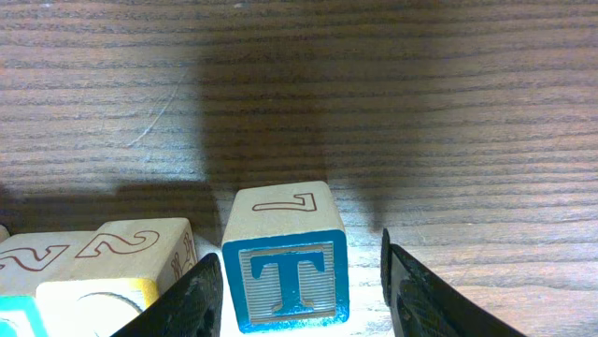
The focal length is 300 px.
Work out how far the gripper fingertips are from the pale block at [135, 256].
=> 47 millimeters
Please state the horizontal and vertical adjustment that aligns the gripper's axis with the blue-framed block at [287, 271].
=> 2 millimeters to the left and 14 millimeters up
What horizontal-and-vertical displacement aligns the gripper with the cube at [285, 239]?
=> 2 millimeters to the left and 23 millimeters up
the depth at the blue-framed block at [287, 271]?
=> 79 millimeters
